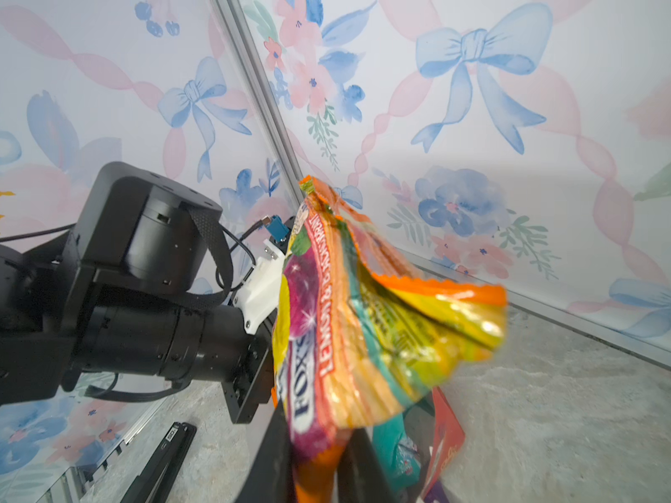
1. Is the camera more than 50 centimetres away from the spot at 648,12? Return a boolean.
False
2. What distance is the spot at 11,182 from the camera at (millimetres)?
347 millimetres, roughly.
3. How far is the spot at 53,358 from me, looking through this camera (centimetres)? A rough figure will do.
The camera is 14 centimetres from the spot at 53,358.
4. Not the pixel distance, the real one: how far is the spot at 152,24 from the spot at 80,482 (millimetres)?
Roughly 777 millimetres.
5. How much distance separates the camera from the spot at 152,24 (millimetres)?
Estimated at 423 millimetres.
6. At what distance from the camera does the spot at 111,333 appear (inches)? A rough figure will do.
The depth is 6 inches.
